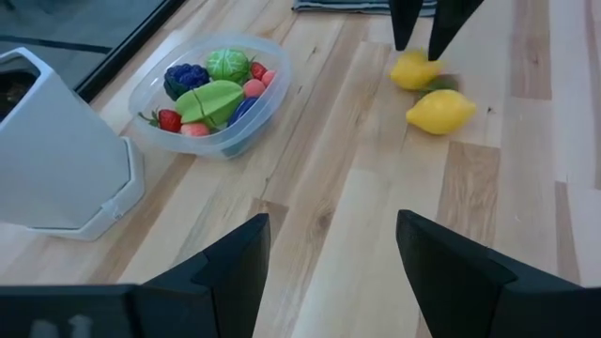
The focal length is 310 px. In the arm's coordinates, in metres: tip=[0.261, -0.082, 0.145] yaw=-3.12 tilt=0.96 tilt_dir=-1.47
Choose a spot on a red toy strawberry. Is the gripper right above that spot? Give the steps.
Red toy strawberry: at (167, 121)
Where the gripper would land: (340, 309)
Error right in the picture ≈ -0.183 m
Error up in the picture ≈ 0.199 m
Picture right, in the arm's axes = (cos(yaw), sin(yaw)) = (cos(-3.12), sin(-3.12)) = (-1.000, -0.022)
Picture up, in the arm's axes = (-sin(yaw), cos(yaw)) = (0.022, -1.000)
Move = error right × picture right + error up × picture up = -0.183 × (-1.000, -0.022) + 0.199 × (0.022, -1.000) = (0.187, -0.195) m
New position = tip + move = (0.261, -0.082) + (0.187, -0.195) = (0.448, -0.277) m
Distance to move = √(0.187² + (-0.195)²) = 0.270 m
Lined up (within 0.02 m)? 0.270 ≥ 0.02, so no
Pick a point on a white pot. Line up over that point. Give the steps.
White pot: at (71, 182)
Where the gripper would land: (340, 309)
Error right in the picture ≈ -0.229 m
Error up in the picture ≈ 0.098 m
Picture right, in the arm's axes = (cos(yaw), sin(yaw)) = (cos(-3.12), sin(-3.12)) = (-1.000, -0.022)
Picture up, in the arm's axes = (-sin(yaw), cos(yaw)) = (0.022, -1.000)
Move = error right × picture right + error up × picture up = -0.229 × (-1.000, -0.022) + 0.098 × (0.022, -1.000) = (0.231, -0.093) m
New position = tip + move = (0.261, -0.082) + (0.231, -0.093) = (0.492, -0.175) m
Distance to move = √(0.231² + (-0.093)²) = 0.249 m
Already lined up (within 0.02 m)? 0.249 ≥ 0.02, so no
